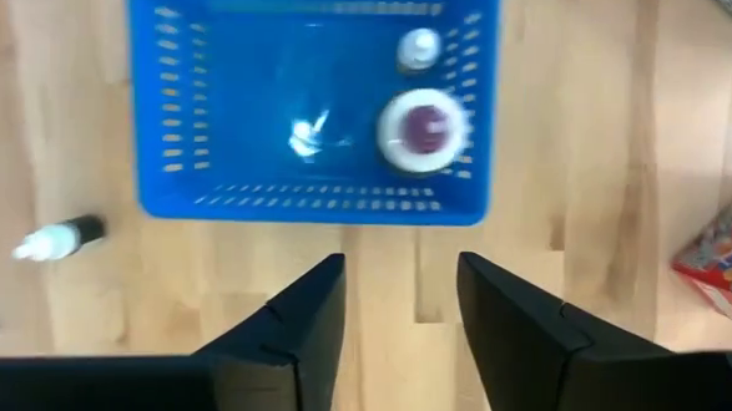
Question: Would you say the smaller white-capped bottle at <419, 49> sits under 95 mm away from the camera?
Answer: no

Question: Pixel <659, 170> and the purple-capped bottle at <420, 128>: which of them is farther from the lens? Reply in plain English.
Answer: Pixel <659, 170> is deeper.

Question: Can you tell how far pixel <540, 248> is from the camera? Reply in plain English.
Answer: It's about 237 mm away.

